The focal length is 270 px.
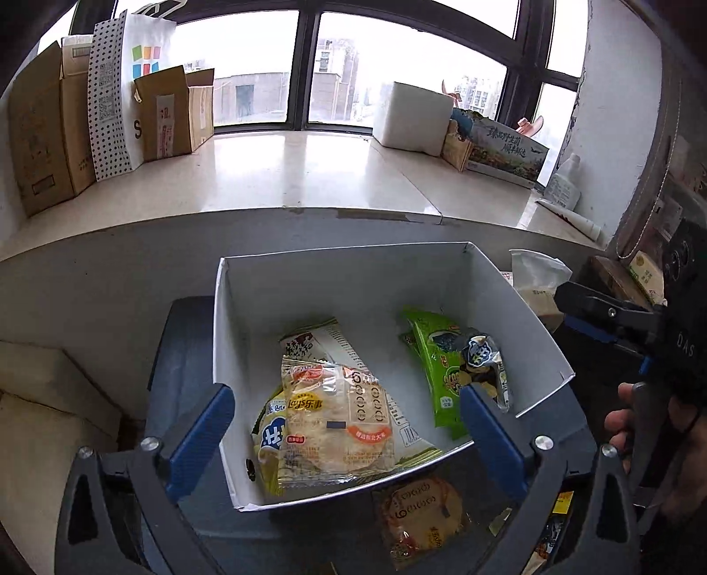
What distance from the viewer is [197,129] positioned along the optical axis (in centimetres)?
45.3

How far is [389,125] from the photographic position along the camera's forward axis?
1.819ft

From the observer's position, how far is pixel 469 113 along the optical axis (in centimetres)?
49.4

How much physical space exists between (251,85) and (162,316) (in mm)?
686

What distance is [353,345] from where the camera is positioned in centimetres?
32.1

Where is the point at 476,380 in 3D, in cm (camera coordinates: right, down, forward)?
(12.1, 7.0, 23.2)

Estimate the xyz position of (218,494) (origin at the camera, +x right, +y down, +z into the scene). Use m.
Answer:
(-0.121, 0.173, 0.185)

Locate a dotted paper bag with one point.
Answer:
(115, 89)

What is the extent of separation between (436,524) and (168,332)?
37.9cm

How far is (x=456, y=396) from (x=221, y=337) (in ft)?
0.738

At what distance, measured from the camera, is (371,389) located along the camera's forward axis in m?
0.201

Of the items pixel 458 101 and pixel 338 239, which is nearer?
pixel 338 239

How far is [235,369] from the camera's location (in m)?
0.219

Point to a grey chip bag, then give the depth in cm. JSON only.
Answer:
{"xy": [484, 363], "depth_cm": 22.3}

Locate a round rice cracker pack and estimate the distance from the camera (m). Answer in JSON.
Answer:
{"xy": [338, 425], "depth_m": 0.177}

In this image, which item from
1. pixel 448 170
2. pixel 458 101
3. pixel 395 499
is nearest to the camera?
pixel 395 499

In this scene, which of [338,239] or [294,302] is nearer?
[294,302]

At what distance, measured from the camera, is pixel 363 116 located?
2.293 ft

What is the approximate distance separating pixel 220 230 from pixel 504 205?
0.496 m

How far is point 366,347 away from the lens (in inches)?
12.68

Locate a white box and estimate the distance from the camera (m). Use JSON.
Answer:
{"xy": [248, 305], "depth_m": 0.275}
